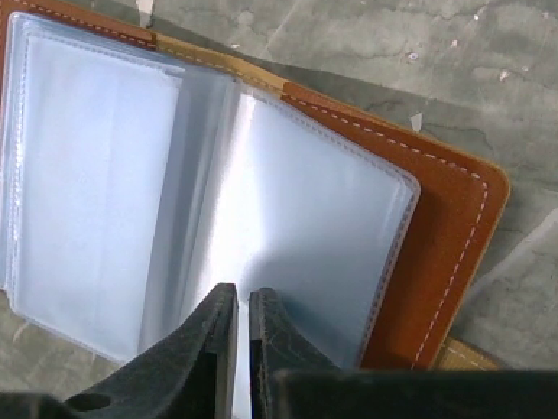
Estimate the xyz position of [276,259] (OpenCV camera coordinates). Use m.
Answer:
(-0.001, 0.013, 0.149)

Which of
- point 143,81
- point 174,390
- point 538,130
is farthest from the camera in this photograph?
point 143,81

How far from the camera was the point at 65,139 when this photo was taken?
0.16 metres

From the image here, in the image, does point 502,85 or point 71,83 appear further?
point 71,83

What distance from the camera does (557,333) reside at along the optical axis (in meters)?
0.13

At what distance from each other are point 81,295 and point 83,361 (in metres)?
0.05

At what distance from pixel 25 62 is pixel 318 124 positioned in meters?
0.09

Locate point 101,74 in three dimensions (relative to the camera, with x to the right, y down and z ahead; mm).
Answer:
(-47, -36, 151)

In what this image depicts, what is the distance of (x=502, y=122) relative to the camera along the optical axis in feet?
0.41

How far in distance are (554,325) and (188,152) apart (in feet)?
0.32

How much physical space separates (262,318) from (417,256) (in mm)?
42

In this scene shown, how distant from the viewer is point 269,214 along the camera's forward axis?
14.8 cm

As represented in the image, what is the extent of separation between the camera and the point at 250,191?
0.15 metres

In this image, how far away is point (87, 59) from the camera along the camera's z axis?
0.498 ft

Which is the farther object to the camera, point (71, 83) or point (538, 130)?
point (71, 83)

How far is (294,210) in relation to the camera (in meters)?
0.14

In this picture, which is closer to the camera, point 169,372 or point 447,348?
point 169,372

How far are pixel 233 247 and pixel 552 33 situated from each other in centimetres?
9.1

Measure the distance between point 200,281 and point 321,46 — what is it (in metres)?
0.07

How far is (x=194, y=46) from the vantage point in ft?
0.51

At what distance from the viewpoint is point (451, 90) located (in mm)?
130

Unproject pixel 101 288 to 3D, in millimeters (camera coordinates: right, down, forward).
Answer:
(-53, 24, 169)

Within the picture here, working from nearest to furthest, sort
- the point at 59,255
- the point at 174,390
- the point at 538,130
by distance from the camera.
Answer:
the point at 174,390 < the point at 538,130 < the point at 59,255
